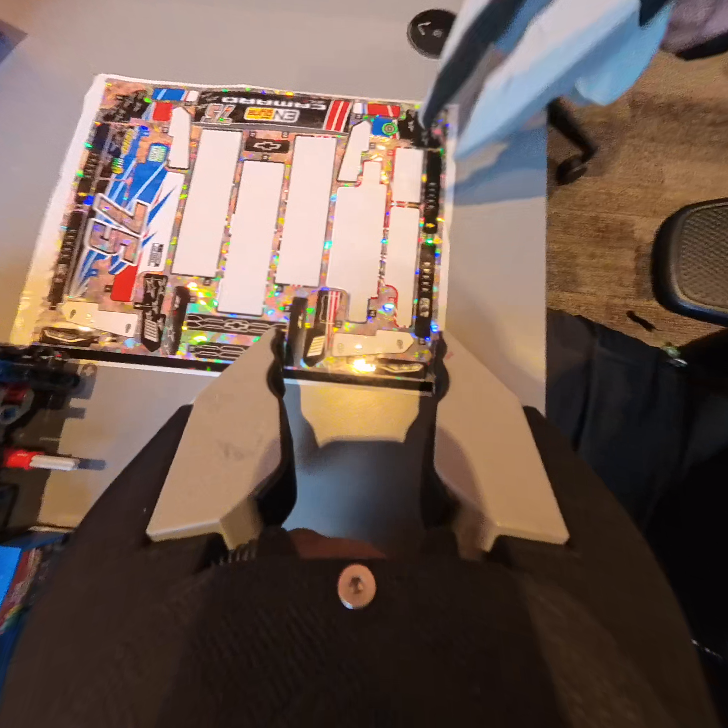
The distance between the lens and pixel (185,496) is 66 mm.
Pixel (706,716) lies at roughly 42 mm from the camera.
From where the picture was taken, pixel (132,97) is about 174 mm away.
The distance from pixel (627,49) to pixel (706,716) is 189 mm.
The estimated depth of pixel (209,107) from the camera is 174 mm.
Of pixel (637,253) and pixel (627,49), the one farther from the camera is pixel (637,253).
